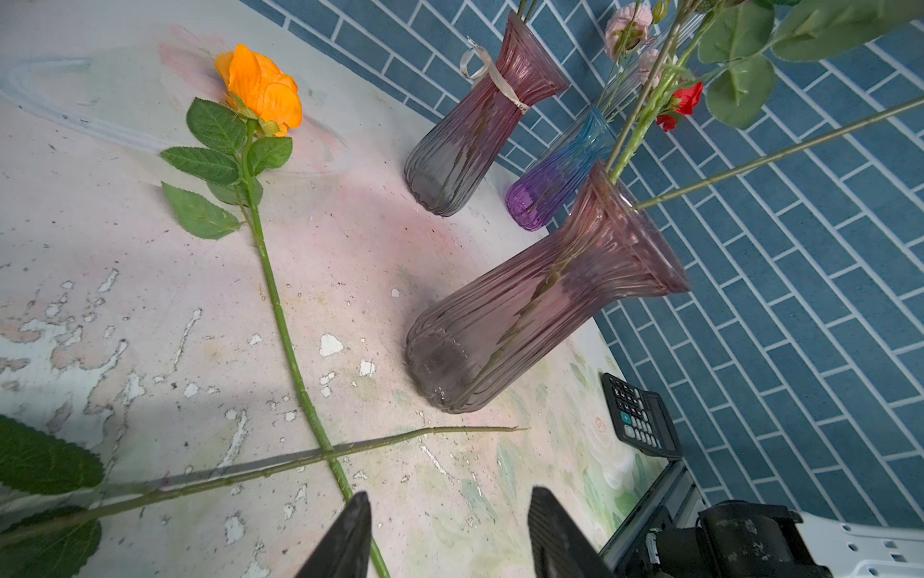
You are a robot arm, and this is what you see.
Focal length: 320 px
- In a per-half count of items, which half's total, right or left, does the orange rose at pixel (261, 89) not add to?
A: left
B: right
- B
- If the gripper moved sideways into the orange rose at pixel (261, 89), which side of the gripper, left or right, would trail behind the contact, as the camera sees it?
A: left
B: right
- B
